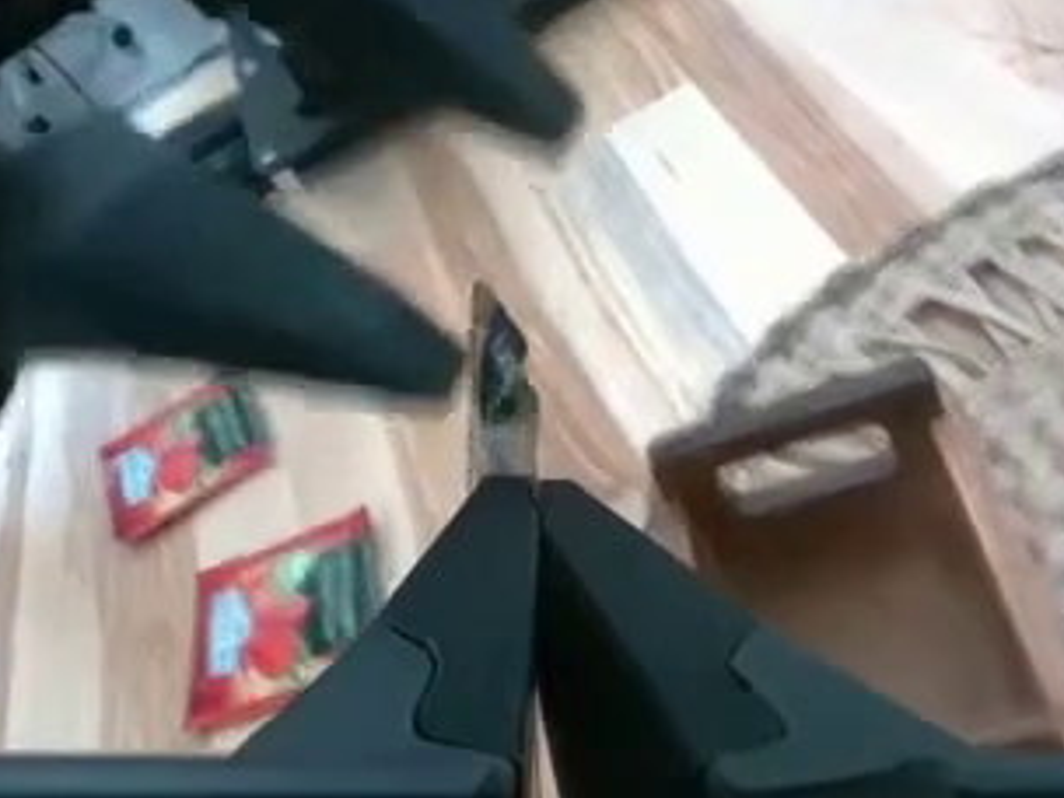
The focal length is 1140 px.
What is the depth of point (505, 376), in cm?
12.8
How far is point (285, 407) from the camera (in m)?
0.475
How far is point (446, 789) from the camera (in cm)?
3.5
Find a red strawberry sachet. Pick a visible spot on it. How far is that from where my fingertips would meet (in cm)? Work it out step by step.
Where the fingertips would meet: pixel (530, 517), depth ≈ 10.9 cm
Red strawberry sachet: pixel (288, 600), depth ≈ 39.4 cm
Forward = object depth - fingertip depth = 39.4 - 10.9 = 28.5 cm
Right of the fingertips ≈ -5.6 cm
Down from the fingertips ≈ 7.8 cm
Straight-line distance = √(forward² + right² + down²) = √(28.5² + (-5.6)² + 7.8²) = 30.1 cm
